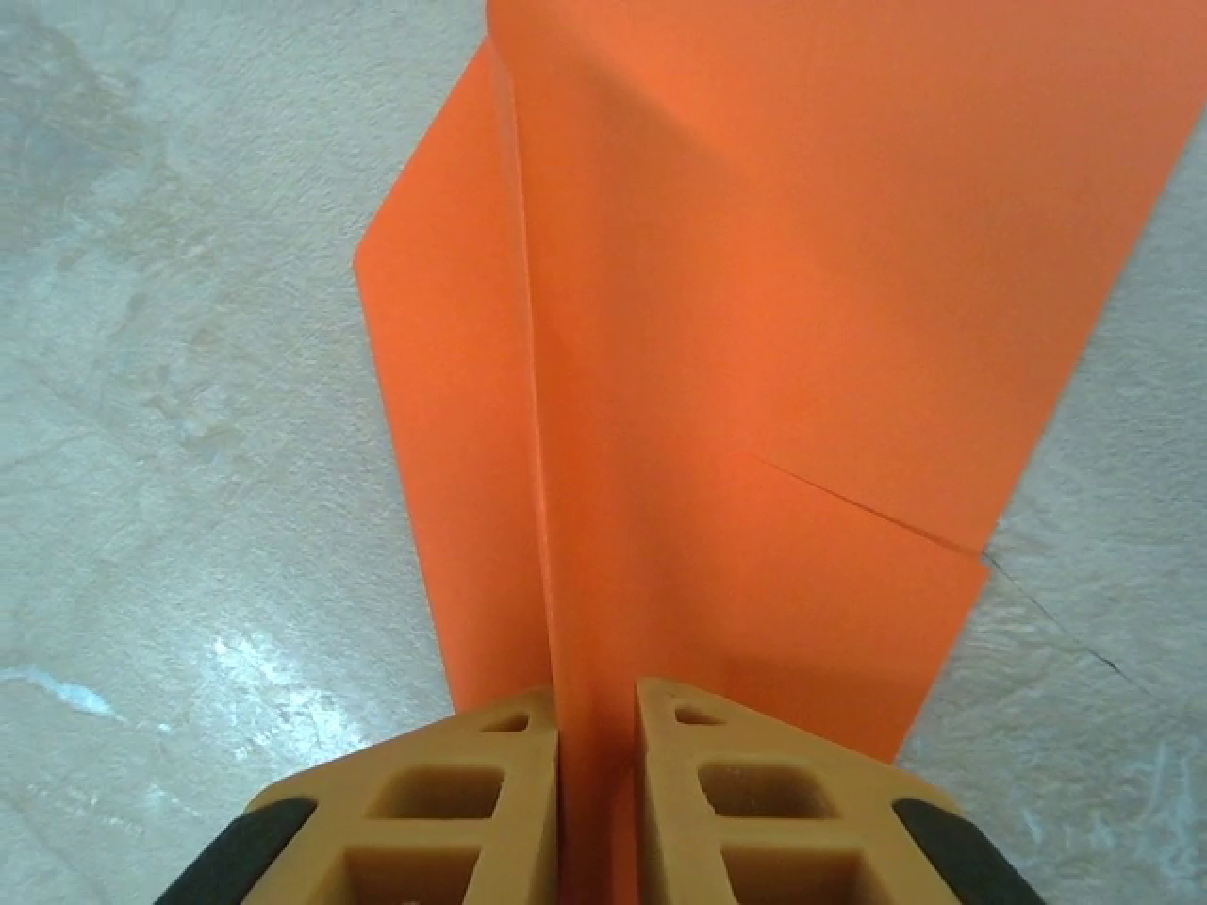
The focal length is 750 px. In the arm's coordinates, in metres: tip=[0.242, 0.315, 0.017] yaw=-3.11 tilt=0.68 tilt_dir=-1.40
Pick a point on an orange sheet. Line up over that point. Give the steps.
Orange sheet: at (736, 287)
Spot straight below the gripper: (605, 714)
Gap right in the image ≈ 0.018 m
Gap up in the image ≈ 0.057 m
Image right, in the arm's axes = (cos(yaw), sin(yaw)) = (cos(-3.11), sin(-3.11)) = (-1.000, -0.032)
Image up, in the arm's axes = (-sin(yaw), cos(yaw)) = (0.032, -1.000)
Move = gap right · image right + gap up · image up = 0.018 · (-1.000, -0.032) + 0.057 · (0.032, -1.000) = (-0.016, -0.058) m
Target = tip + move = (0.242, 0.315) + (-0.016, -0.058) = (0.226, 0.257) m
Length of the move = √((-0.016)² + (-0.058)²) = 0.060 m
Lined up before the move (within 0.02 m)? 0.060 ≥ 0.02, so no
